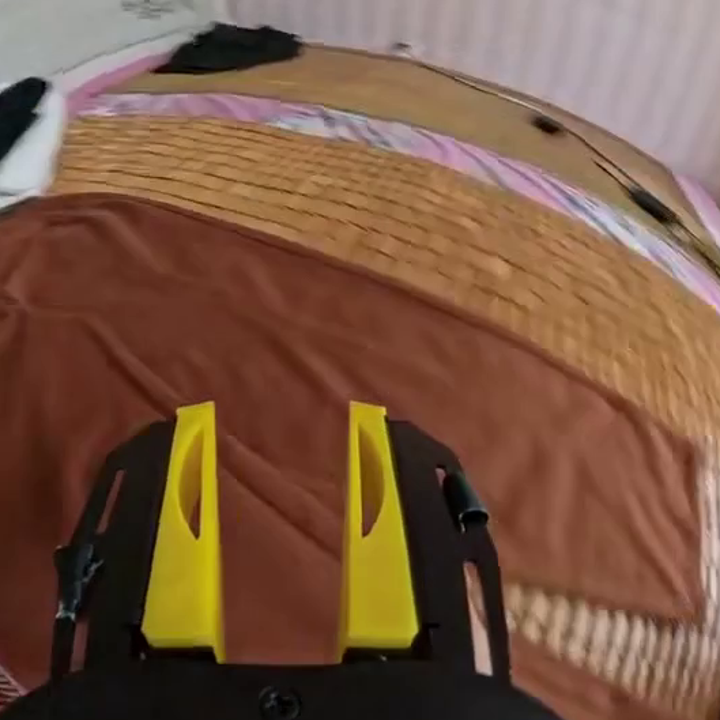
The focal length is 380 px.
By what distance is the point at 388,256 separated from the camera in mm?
478

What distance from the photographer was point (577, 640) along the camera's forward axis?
23.6 cm

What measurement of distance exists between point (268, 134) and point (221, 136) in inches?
3.76

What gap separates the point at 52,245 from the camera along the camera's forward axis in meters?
0.41

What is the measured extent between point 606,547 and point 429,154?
70.7cm

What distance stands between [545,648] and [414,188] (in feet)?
2.04

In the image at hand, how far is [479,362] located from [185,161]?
0.59m

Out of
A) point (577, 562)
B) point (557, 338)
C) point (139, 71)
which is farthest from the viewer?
point (139, 71)

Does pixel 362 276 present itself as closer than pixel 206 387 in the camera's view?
No

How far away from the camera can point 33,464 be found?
0.758 feet

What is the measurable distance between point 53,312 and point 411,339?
15.71 inches

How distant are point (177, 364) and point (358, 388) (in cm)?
17.4

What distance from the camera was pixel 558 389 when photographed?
0.39 m

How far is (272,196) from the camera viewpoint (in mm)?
537

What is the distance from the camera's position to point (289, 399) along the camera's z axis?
333 mm

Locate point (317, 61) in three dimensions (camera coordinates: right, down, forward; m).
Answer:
(-0.099, -1.120, 1.205)

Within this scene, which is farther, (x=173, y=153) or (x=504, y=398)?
(x=173, y=153)

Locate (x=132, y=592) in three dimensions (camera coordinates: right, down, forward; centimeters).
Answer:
(-4.1, 4.3, 5.3)

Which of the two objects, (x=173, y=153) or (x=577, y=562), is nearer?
(x=577, y=562)

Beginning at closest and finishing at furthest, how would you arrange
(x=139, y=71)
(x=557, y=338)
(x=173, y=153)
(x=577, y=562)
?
1. (x=577, y=562)
2. (x=557, y=338)
3. (x=173, y=153)
4. (x=139, y=71)

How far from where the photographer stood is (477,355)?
0.40 m

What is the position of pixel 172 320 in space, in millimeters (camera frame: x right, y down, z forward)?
(-195, -45, 368)

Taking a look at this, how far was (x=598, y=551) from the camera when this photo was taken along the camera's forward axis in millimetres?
284
